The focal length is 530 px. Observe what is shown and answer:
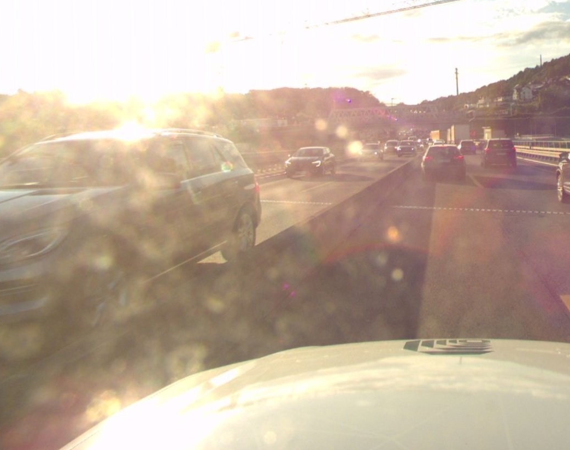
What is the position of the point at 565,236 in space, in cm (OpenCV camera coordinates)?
(424, 27, 747)

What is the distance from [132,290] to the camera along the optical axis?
215 inches

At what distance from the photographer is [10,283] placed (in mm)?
5533

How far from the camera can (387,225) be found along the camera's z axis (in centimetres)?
972

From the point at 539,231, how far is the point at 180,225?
17.7 ft

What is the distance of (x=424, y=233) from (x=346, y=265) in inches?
92.8

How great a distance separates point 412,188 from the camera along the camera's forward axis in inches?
666

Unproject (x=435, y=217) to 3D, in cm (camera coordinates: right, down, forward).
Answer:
(301, -10, 1049)

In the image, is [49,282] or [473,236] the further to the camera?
[473,236]

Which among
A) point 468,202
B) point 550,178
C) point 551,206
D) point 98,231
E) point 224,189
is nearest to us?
point 98,231

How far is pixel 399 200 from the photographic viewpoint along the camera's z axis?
13.9m

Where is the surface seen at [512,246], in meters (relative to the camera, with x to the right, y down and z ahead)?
(3.18, 0.36, 7.12)

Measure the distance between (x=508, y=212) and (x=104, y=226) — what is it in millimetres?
7841

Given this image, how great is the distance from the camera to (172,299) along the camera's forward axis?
3.64 metres

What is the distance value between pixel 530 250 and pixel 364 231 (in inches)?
124

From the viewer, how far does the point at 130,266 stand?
539 centimetres

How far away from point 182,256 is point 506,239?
455 cm

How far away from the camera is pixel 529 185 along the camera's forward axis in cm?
1564

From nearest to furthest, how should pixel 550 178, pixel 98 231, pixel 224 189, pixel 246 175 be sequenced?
1. pixel 98 231
2. pixel 224 189
3. pixel 246 175
4. pixel 550 178

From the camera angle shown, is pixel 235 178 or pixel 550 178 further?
pixel 550 178

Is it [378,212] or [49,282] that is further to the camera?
[378,212]

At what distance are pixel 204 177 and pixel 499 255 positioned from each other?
3763 millimetres

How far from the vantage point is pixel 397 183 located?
17642 mm
